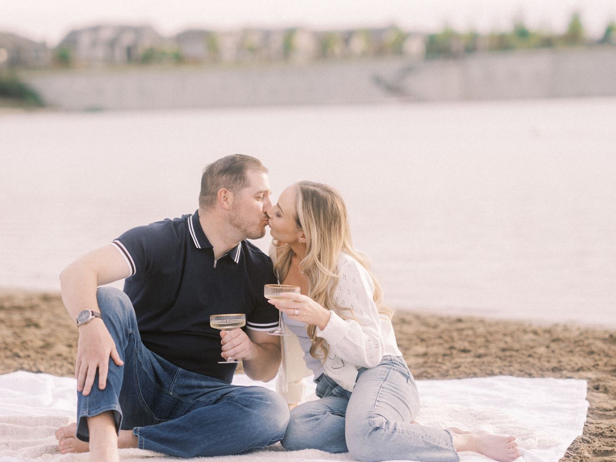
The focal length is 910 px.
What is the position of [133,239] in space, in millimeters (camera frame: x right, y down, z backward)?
(-727, 37, -3772)

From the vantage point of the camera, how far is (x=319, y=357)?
13.0ft

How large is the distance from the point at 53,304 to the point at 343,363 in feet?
14.7

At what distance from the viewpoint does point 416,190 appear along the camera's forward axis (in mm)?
17515

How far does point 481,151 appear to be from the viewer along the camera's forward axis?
28256 millimetres

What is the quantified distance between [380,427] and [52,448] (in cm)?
143

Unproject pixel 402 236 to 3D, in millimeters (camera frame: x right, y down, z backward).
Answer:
(1210, 76, -11820)

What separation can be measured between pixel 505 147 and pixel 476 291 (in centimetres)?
2231

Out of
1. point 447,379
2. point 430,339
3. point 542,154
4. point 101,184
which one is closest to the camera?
point 447,379

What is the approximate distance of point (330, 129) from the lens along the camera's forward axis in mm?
43996

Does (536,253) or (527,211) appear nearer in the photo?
(536,253)

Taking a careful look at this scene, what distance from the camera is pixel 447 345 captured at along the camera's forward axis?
6.51m

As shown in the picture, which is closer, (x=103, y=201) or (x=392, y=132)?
(x=103, y=201)

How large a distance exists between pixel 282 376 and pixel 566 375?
85.1 inches

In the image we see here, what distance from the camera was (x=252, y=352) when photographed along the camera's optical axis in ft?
12.7

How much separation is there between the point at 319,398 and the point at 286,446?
0.97ft

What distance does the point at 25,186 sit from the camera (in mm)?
19179

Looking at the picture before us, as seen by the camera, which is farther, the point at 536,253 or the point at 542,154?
the point at 542,154

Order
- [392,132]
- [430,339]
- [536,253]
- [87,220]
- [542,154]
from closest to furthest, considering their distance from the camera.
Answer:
[430,339]
[536,253]
[87,220]
[542,154]
[392,132]

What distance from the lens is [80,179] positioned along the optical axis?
20.5m

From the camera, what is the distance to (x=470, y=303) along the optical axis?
26.3ft

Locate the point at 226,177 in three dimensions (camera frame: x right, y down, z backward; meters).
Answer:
(-0.34, -0.22, -3.77)

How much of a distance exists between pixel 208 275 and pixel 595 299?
516cm
